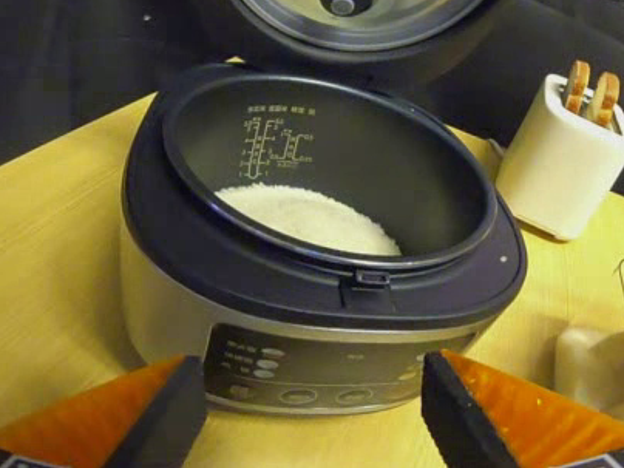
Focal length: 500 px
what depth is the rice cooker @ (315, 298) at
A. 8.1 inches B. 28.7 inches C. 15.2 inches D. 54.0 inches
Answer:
A
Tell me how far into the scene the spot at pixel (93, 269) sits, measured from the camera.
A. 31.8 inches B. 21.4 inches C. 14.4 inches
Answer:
C
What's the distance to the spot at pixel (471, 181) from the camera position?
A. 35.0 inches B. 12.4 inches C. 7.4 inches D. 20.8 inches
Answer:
B
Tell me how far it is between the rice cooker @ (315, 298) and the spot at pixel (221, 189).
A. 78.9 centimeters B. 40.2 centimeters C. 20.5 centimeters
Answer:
C
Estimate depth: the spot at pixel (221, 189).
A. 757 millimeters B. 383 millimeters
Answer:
B
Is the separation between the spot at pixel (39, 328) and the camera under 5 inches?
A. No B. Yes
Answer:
A
